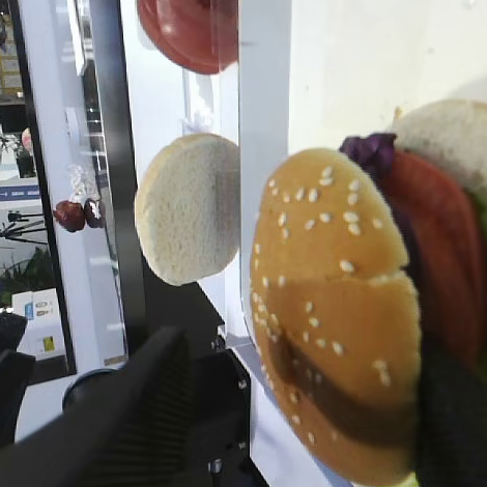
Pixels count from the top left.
**Tell me the gap between the fingertips and the twin sesame bun seen at x=187, y=197. Answer in metres.**
0.169

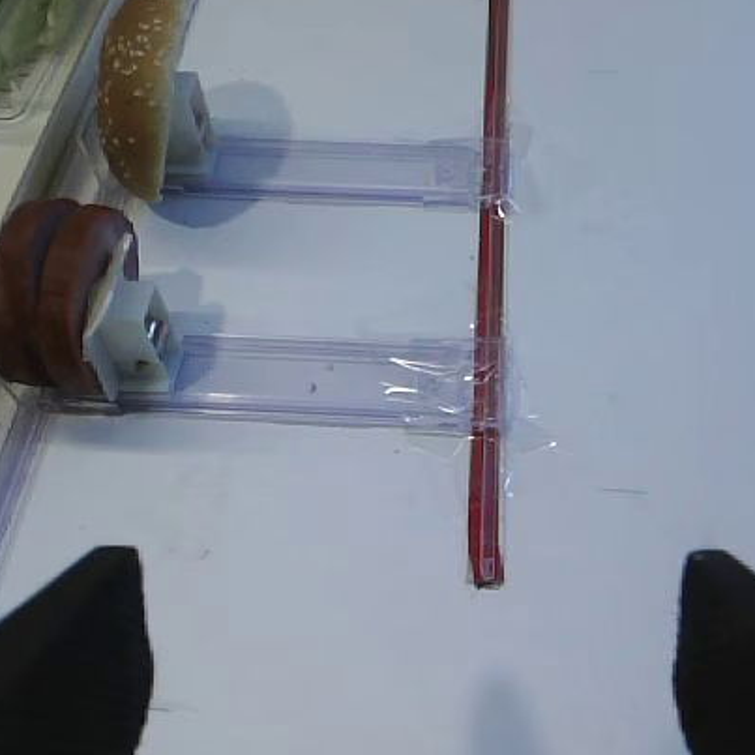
**Tell me the gap between the fingertips and the twin sesame bun seen at x=139, y=49. Answer in metres.**
0.275

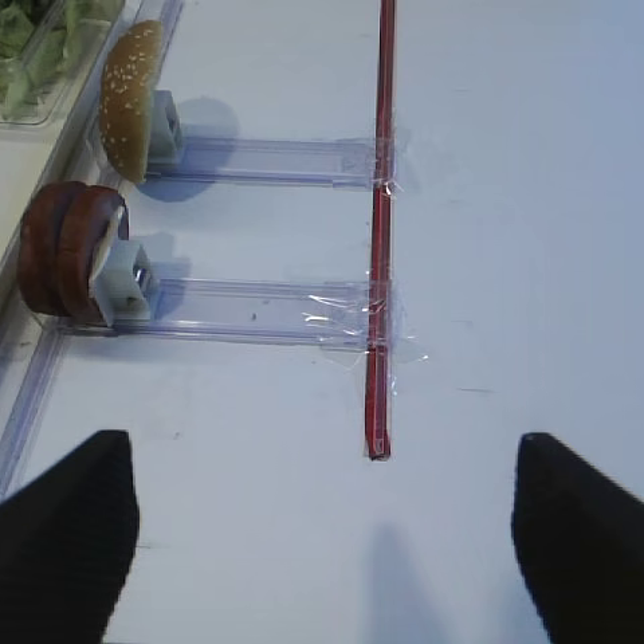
**Tell me the gap between the fingertips and the twin sesame bun seen at x=129, y=74. Answer in metres.**
0.275

